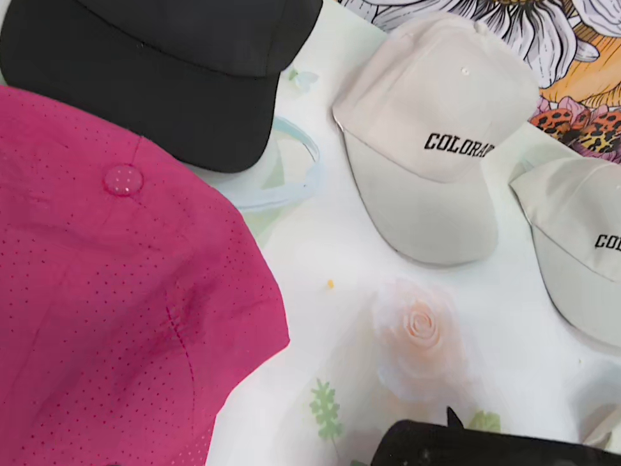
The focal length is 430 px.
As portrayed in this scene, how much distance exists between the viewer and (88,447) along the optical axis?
0.567ft

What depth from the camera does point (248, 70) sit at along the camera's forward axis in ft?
1.116

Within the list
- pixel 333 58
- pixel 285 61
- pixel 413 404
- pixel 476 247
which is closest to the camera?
pixel 413 404

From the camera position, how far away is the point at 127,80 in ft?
0.967

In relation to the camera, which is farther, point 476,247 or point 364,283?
point 476,247

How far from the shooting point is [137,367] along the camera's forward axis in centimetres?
18.5

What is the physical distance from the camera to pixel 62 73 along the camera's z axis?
0.282 meters

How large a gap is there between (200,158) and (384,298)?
169 millimetres

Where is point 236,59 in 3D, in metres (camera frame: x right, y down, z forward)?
(-0.053, -0.120, 0.329)

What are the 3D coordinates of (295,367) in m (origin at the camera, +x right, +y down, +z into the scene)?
(-0.009, 0.084, 0.283)

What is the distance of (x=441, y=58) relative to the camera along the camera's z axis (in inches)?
13.76

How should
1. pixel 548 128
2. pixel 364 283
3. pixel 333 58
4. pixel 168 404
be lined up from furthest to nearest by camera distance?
pixel 548 128
pixel 333 58
pixel 364 283
pixel 168 404

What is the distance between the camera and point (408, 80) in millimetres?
355

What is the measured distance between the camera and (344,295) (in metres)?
0.324

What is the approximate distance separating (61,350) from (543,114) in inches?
24.78

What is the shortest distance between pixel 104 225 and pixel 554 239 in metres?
0.459

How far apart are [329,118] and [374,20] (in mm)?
179

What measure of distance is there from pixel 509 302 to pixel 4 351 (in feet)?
1.279

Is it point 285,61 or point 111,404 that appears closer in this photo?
point 111,404

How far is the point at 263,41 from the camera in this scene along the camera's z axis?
0.333 m

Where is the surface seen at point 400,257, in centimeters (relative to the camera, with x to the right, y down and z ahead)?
(7.9, 2.0, 36.5)

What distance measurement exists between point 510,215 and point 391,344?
23.6 cm

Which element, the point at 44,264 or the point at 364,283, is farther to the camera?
the point at 364,283
